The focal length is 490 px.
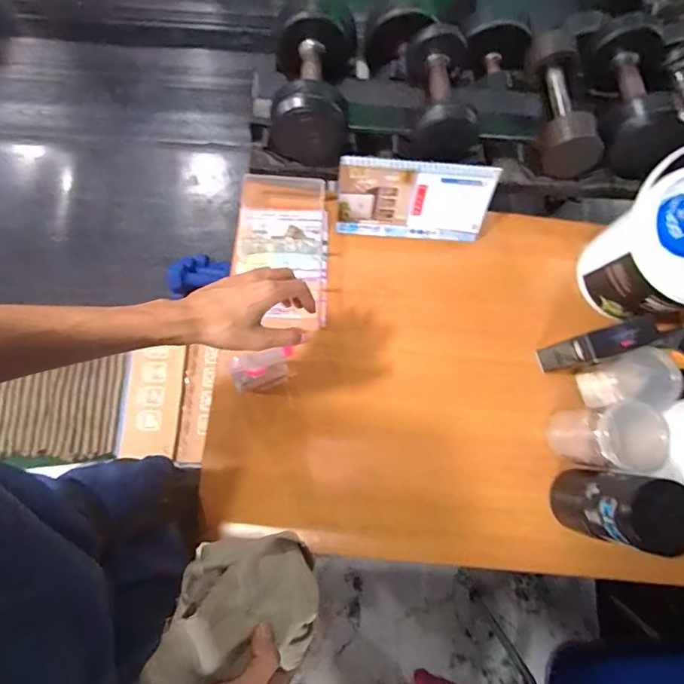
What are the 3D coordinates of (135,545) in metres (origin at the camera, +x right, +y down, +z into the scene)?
(-0.204, 0.202, 0.486)

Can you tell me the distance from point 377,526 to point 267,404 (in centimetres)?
26.0

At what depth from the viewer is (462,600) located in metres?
1.540

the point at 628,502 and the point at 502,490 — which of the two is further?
the point at 502,490

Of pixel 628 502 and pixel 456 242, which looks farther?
pixel 456 242

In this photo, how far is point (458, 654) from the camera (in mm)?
1543

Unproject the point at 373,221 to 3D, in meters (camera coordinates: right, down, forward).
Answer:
(0.054, -0.209, 0.845)

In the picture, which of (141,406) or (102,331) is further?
(141,406)

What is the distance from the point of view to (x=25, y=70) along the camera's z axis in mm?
1926

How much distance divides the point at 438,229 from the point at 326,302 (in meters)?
0.234

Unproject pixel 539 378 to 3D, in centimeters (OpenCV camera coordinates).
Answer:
(33.7, 6.2, 83.4)

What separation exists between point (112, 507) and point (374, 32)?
120.1 cm

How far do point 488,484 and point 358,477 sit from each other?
20.9 cm

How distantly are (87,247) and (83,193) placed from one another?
0.654ft

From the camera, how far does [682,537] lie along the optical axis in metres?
0.588

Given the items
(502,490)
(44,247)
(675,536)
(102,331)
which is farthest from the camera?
(44,247)

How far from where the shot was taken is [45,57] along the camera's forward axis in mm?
1949

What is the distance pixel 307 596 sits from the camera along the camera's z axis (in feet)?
1.459

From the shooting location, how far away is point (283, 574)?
454 mm

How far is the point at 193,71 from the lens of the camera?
1.917m

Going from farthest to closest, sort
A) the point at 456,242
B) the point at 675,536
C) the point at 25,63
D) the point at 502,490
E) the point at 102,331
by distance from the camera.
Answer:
1. the point at 25,63
2. the point at 456,242
3. the point at 502,490
4. the point at 675,536
5. the point at 102,331

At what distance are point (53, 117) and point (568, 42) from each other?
187.4 cm

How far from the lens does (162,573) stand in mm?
520
